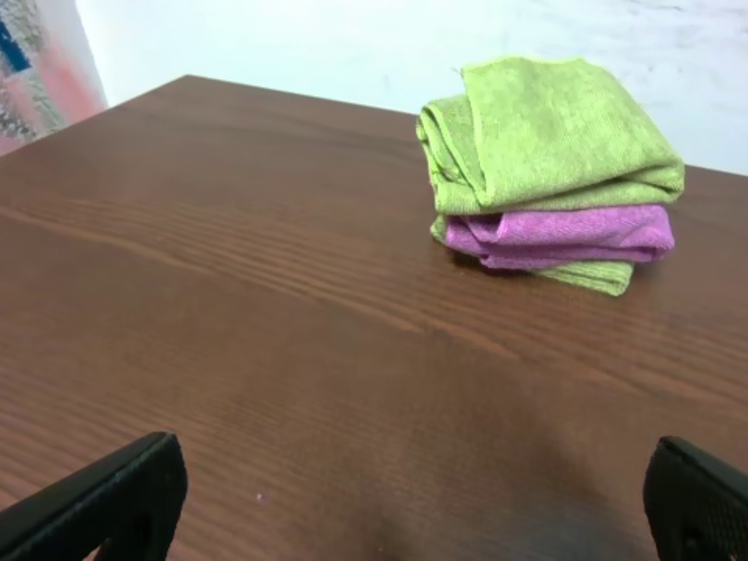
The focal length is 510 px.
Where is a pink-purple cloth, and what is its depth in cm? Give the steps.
Location: (522, 239)
Edges: (446, 244), (670, 232)
Apparent span = sqrt((670 - 446)**2 + (244 - 232)**2) = 224 px
True span ~ 14.8 cm
Distance from the camera = focal length * true span / apparent span = 510 * 14.8 / 224 = 33.7 cm
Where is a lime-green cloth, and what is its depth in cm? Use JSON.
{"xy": [602, 275], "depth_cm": 36.0}
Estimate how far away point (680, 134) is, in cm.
56.5
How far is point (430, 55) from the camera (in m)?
0.604
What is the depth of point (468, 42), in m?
0.583
